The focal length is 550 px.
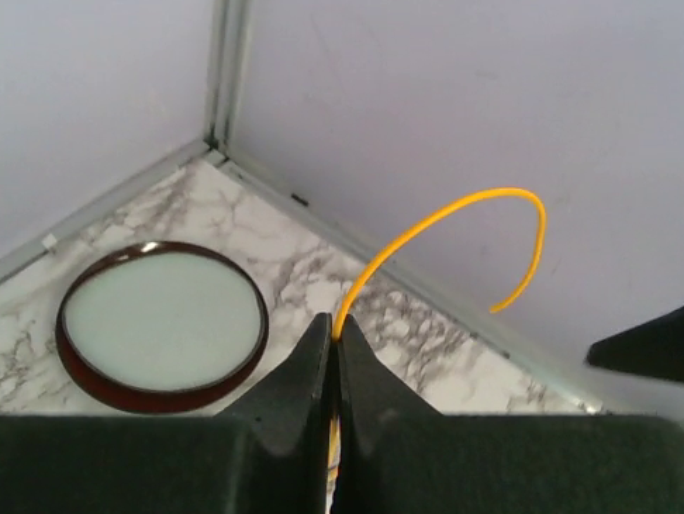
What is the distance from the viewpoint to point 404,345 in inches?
25.01

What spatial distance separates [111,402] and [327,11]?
46.4 cm

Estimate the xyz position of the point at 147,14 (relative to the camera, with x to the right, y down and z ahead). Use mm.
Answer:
(-206, -256, 578)

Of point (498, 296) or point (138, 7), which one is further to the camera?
point (498, 296)

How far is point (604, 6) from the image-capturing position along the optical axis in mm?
473

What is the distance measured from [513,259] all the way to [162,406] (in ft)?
1.416

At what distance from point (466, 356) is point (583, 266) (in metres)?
0.168

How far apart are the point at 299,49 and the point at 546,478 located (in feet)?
2.265

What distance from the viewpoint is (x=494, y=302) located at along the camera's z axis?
726 mm

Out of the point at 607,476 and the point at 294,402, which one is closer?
the point at 607,476

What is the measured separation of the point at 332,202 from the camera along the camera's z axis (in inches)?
30.71

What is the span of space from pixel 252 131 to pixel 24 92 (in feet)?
1.071

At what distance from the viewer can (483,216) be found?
2.166 ft

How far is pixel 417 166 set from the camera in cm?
67.1

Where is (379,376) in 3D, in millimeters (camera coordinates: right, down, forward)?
(7, 21, 98)

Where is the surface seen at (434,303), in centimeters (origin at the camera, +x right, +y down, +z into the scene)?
(11.7, 5.9, 70.2)

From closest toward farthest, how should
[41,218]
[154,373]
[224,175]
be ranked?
[154,373]
[41,218]
[224,175]

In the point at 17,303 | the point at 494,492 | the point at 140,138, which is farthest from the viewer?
the point at 140,138

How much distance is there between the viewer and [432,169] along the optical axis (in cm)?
66.2

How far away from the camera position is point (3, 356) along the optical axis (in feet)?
1.691

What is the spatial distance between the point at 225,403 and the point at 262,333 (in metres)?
0.079

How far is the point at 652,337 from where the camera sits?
23.6 cm

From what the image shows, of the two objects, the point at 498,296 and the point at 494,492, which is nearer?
the point at 494,492
